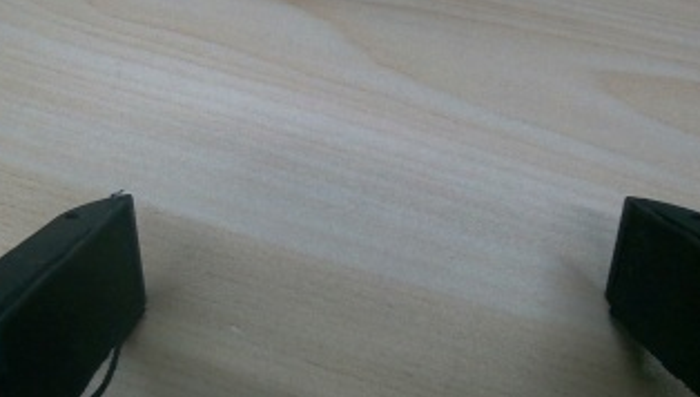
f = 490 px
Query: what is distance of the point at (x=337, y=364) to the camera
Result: 9.4 cm
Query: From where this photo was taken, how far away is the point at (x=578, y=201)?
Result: 11.0 cm
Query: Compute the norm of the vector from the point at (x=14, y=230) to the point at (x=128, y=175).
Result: 2.6 cm
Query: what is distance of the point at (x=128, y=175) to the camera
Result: 10.9 cm
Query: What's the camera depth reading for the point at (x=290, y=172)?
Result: 11.1 cm
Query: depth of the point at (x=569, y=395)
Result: 9.3 cm
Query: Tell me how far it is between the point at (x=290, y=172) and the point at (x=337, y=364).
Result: 4.3 cm
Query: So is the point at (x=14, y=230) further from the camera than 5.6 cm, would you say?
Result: Yes
